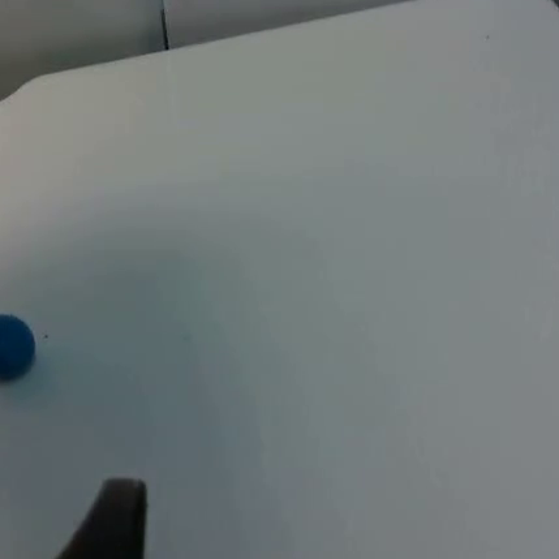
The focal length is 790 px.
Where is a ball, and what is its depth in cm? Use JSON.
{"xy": [1, 340], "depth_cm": 50.9}
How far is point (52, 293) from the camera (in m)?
0.579
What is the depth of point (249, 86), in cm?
69.4
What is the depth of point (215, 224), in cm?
60.2
